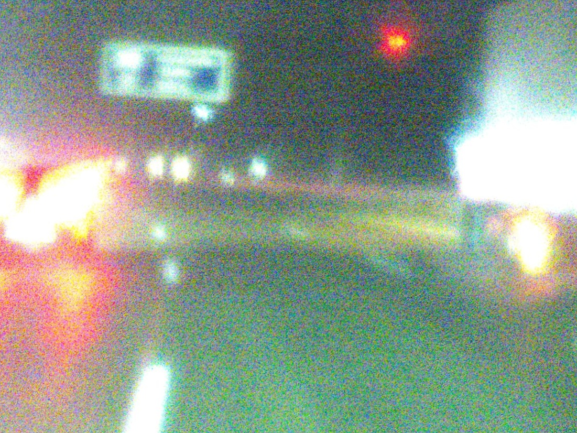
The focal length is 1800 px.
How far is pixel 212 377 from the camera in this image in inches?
531

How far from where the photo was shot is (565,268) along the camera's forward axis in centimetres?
2475

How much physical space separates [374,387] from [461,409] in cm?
131

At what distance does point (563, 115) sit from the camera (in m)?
23.3

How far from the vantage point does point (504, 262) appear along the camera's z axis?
2477cm

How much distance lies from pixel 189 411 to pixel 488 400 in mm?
2124

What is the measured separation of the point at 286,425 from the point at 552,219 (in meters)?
14.3

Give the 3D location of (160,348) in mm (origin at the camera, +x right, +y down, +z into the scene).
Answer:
(-1141, 1167, 15971)

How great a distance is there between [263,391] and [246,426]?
182cm

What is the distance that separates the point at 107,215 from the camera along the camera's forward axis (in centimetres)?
2802

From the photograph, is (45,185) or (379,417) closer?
(379,417)

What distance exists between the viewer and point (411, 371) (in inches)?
542

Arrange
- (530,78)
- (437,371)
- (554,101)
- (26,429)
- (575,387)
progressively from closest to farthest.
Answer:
(26,429), (575,387), (437,371), (554,101), (530,78)

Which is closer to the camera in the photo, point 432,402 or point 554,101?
point 432,402

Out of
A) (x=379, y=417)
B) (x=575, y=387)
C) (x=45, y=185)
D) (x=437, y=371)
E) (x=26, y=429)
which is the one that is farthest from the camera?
(x=45, y=185)

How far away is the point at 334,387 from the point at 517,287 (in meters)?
12.3

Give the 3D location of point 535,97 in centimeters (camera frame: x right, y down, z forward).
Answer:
(349, -167, 2531)

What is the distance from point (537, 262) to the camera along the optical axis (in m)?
24.7

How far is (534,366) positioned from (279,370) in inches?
77.9

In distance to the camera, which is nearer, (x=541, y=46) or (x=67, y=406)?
(x=67, y=406)

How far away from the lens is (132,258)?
28.1 m

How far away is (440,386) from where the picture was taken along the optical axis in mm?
13102

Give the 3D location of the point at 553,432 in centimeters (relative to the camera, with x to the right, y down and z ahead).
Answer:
(156, 126, 1058)
